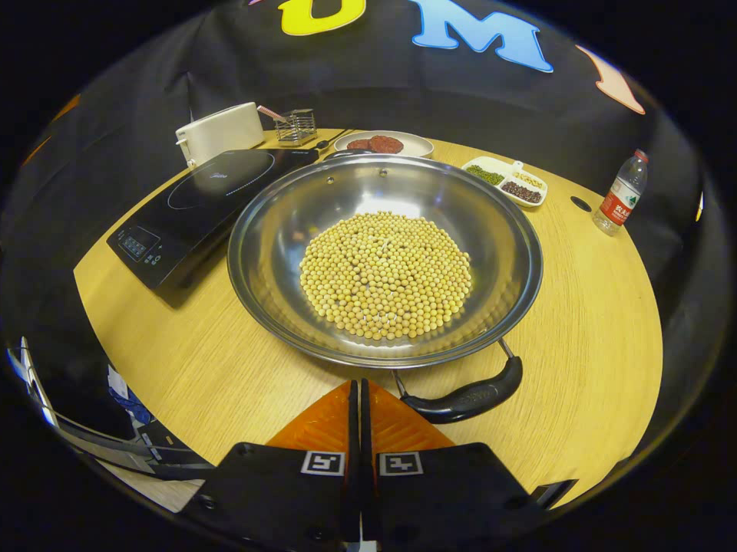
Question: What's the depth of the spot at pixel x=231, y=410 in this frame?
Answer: Approx. 15.8 cm.

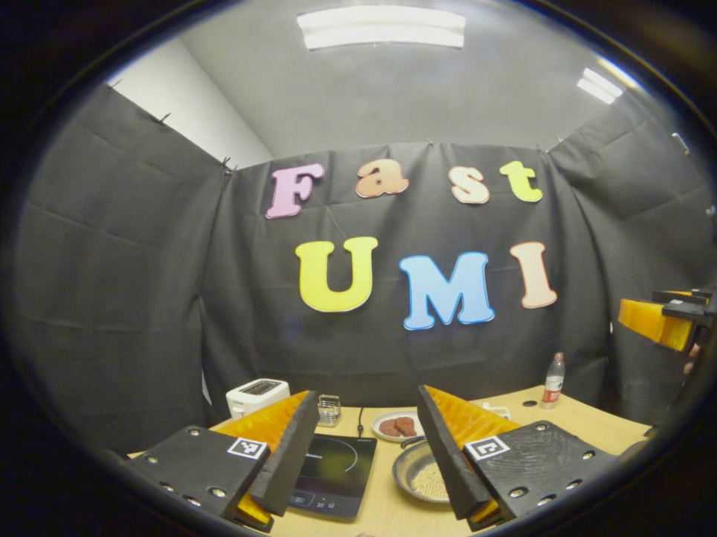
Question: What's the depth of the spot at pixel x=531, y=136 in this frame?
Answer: Approx. 175.8 cm.

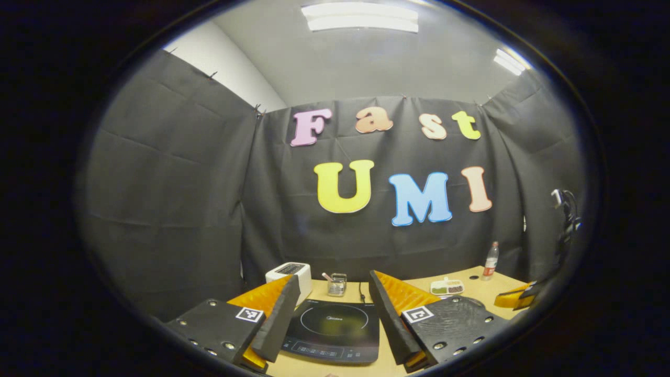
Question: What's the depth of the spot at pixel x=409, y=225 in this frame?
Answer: Approx. 86.6 cm.

